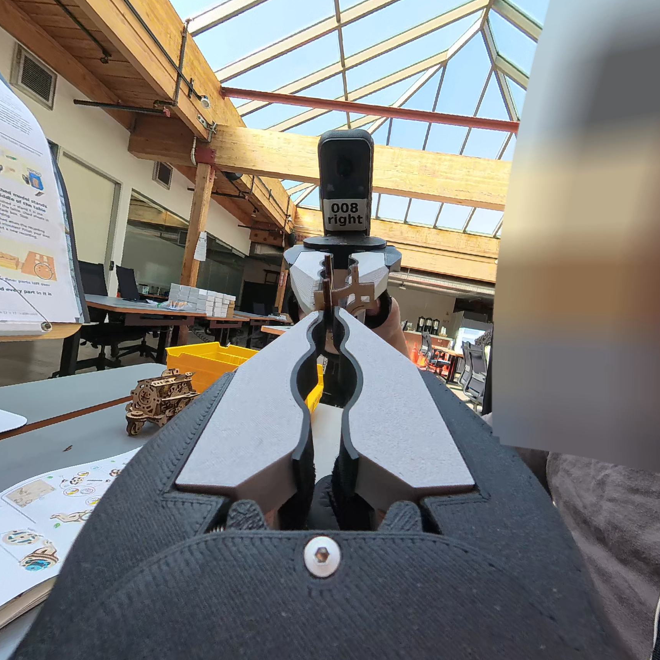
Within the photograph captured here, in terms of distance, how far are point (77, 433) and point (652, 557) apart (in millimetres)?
609

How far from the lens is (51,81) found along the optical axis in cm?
372.1

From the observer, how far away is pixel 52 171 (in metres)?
0.46

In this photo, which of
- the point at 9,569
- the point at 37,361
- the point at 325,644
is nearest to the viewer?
the point at 325,644

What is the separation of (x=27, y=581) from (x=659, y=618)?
0.41 meters

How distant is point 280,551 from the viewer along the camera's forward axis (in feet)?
0.16

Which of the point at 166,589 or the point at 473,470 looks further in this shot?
the point at 473,470

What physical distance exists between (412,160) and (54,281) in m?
4.78

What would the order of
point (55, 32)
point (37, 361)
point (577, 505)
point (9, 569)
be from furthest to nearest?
point (55, 32)
point (37, 361)
point (577, 505)
point (9, 569)

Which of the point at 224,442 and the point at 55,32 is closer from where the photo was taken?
the point at 224,442

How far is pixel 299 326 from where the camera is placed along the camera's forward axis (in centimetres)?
11.8

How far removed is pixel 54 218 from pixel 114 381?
34.1 centimetres

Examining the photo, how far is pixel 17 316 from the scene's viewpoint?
38.0 cm

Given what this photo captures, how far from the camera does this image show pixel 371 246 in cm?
25.6

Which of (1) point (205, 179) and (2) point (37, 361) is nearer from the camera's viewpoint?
(2) point (37, 361)

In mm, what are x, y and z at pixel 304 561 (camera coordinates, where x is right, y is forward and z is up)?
(-4, 49, -38)

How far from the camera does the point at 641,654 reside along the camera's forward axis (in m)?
0.20

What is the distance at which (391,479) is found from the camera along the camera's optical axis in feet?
0.21

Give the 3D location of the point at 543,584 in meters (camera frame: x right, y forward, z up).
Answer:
(0.034, 0.048, -0.041)

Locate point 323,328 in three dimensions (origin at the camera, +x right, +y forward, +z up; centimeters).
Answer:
(-0.3, 12.4, 0.0)

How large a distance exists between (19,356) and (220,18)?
4.47 meters

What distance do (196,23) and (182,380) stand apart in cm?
543.9

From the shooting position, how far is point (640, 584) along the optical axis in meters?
0.21
